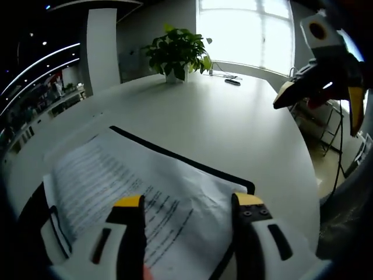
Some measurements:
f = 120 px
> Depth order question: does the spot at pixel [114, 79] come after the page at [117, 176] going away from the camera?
yep
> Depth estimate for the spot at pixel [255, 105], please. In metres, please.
roughly 0.365 metres
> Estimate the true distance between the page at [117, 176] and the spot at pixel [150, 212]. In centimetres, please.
roughly 7.2 centimetres
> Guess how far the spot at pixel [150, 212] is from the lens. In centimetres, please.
roughly 10.3 centimetres
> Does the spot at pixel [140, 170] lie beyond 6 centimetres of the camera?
yep
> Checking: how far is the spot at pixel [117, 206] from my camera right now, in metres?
roughly 0.076 metres
